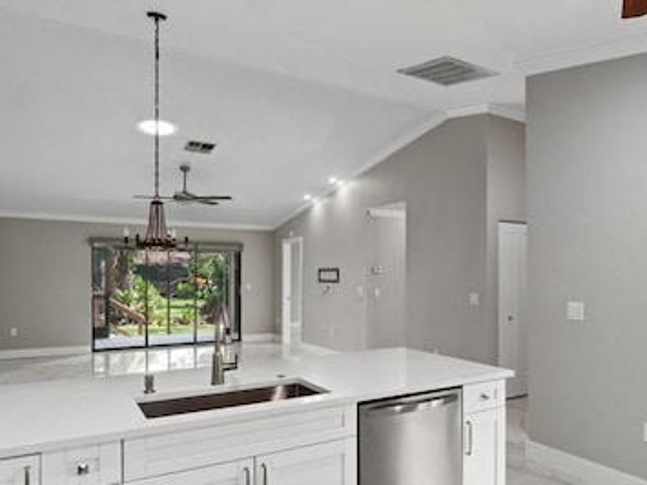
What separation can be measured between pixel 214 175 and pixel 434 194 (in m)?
3.32

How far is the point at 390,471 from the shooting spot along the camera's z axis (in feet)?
7.87

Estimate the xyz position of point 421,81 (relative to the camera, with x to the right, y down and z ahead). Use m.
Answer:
(0.84, -1.35, 4.74)

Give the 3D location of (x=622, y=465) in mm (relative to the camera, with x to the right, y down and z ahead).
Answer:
(1839, 1378, 3214)

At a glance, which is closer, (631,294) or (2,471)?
(2,471)

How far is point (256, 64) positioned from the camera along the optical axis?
4.64m

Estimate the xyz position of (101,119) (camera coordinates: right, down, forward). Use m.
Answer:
(-2.21, -1.24, 6.21)

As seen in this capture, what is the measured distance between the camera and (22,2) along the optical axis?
3734mm

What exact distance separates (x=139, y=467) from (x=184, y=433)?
0.56ft

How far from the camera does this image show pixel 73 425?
198 centimetres

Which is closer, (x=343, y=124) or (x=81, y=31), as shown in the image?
(x=81, y=31)

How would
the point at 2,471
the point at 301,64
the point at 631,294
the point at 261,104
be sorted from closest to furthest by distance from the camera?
the point at 2,471, the point at 631,294, the point at 301,64, the point at 261,104

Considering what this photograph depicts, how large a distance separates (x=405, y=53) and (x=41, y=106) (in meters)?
3.71

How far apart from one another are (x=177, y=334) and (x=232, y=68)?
7.13 metres

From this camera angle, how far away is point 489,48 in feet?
12.6

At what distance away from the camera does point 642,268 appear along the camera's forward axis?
10.4 ft

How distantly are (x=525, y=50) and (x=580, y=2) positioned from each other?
76 centimetres

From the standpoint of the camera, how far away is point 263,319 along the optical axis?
11.6 meters

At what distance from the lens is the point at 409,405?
95.8 inches

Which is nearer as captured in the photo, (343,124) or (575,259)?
(575,259)

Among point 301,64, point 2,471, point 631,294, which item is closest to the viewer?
point 2,471

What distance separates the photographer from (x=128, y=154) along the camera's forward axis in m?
7.22

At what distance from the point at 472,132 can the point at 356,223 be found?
2.77 metres
